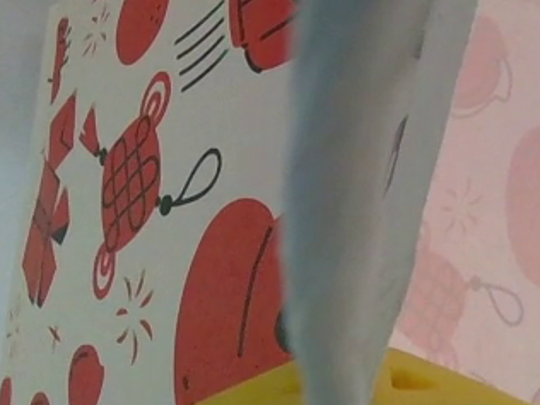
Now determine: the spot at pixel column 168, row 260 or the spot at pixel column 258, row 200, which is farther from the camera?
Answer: The spot at pixel column 168, row 260.
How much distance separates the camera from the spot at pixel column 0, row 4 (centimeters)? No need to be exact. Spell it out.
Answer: Thirty-three centimetres.
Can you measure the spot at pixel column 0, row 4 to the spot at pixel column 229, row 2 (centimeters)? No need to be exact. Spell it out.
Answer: Twenty-two centimetres.
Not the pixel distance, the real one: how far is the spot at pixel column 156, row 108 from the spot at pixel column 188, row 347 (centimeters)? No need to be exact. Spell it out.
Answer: Seven centimetres.
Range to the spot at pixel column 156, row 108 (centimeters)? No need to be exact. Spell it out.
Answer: Eighteen centimetres.
